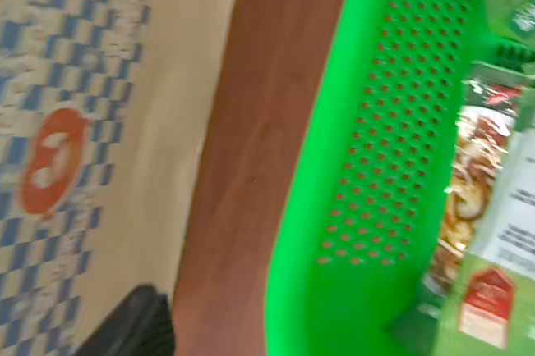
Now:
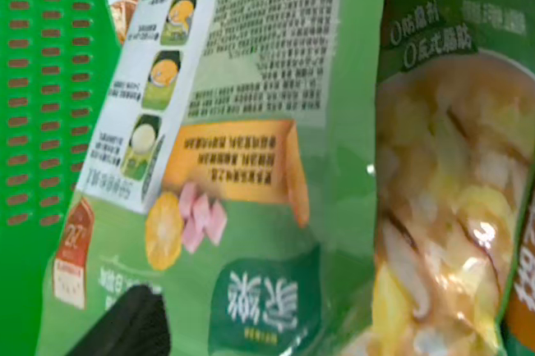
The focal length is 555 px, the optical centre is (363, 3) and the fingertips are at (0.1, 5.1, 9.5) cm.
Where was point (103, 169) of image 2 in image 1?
[520, 253]
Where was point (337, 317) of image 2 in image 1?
out of view
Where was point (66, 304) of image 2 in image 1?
[478, 340]
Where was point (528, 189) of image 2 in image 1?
out of view
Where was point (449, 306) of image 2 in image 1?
out of view
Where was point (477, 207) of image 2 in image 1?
out of view
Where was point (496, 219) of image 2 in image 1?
out of view
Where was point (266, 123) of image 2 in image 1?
out of view
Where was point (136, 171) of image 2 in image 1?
out of view
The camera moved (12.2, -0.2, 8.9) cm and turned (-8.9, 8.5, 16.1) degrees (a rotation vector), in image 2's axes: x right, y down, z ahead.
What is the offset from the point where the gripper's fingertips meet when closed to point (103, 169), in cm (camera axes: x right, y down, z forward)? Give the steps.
Same point in image 1: (520, 253)
Lens distortion: small
Without the rotation = (520, 253) rotated by (8.9, -8.5, -16.1) degrees = (475, 112)
Disparity in x = 475 - 103 = 372 px
Pixels from centre = 475 - 363 = 112 px
Depth = (focal length · move right - pixels from centre · move ahead) / disparity = (555 · 12.2 - 112 · 8.9) / 372 = (6771 - 996.8) / 372 = 5774.2 / 372 = 15.5 cm
Right of the camera ≈ -7.2 cm
Down from the camera ≈ 4.3 cm
Offset = (right, down, depth) - fingertips = (-7.2, 4.3, 15.5) - (0.1, 5.1, 9.5) = (-7.3, -0.8, 6.0) cm
Between the fingers? no
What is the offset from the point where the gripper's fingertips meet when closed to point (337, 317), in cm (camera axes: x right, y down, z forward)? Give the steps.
Same point in image 1: out of view, so can't triangulate
Depth ≈ 9.8 cm
Right of the camera ≈ -0.5 cm
Down from the camera ≈ 5.2 cm
Offset = (right, down, depth) - fingertips = (-0.5, 5.2, 9.8) - (0.1, 5.1, 9.5) = (-0.6, 0.1, 0.3) cm
Between the fingers? yes
